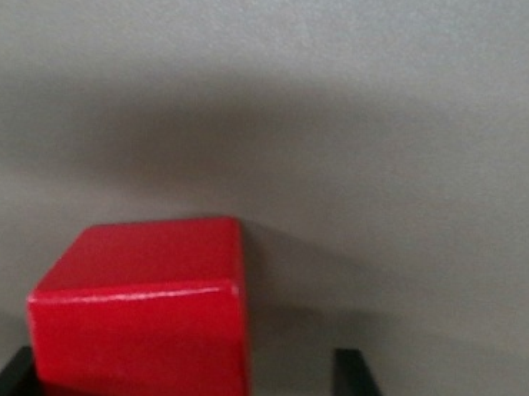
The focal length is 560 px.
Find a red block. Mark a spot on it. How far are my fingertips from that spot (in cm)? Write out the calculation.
Where the fingertips would meet: pixel (191, 367), depth ≈ 16.4 cm
Red block: pixel (137, 315), depth ≈ 12.7 cm
Ahead = object depth − fingertip depth = 12.7 − 16.4 = -3.7 cm
Right of the fingertips ≈ -1.0 cm
Down from the fingertips ≈ -2.6 cm
Total distance = √(ahead² + right² + down²) = √((-3.7)² + (-1.0)² + (-2.6)²) = 4.6 cm
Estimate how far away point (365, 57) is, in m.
0.158
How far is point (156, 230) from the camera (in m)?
0.162
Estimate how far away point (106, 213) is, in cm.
17.0
